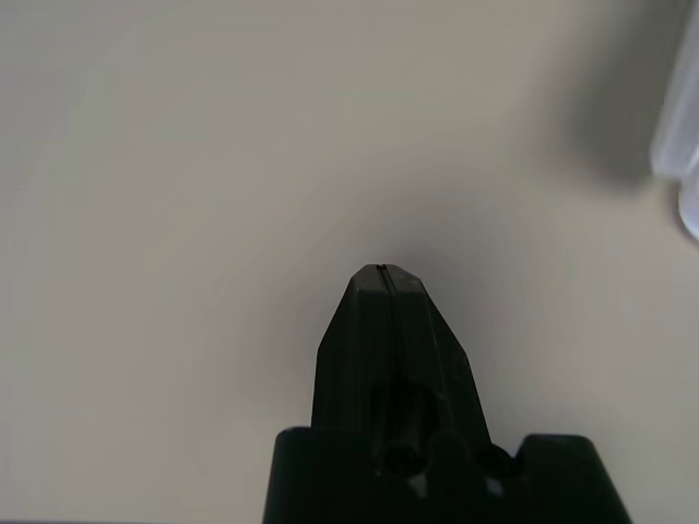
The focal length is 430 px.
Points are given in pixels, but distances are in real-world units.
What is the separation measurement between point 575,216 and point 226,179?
0.146 metres

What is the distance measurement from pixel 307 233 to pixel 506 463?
0.433 ft

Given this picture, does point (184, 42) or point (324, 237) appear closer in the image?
point (324, 237)

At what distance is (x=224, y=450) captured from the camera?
17.3 centimetres

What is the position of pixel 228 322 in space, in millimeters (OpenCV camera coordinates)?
(-52, 24, 184)

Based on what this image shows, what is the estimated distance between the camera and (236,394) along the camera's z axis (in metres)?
0.176

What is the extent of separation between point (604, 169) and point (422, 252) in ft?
0.223

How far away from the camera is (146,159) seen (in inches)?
8.64

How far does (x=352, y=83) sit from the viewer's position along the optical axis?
0.188 metres

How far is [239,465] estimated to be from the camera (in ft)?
0.556

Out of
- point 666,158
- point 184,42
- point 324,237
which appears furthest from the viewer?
point 184,42

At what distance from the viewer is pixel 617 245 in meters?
0.142

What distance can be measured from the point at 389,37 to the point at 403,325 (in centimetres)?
15.0

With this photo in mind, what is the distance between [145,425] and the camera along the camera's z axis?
18.8cm

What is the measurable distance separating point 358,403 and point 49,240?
0.754 ft

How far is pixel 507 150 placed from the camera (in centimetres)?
16.0

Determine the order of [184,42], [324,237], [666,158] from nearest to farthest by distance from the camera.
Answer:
[666,158] → [324,237] → [184,42]

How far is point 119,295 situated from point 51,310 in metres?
0.044

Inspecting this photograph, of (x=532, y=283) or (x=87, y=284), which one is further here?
(x=87, y=284)

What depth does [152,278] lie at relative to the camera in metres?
0.203

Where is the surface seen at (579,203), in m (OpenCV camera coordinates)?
(0.079, -0.021, 0.148)

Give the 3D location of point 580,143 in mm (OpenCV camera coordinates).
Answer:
(81, -43, 152)

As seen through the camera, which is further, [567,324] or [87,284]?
[87,284]
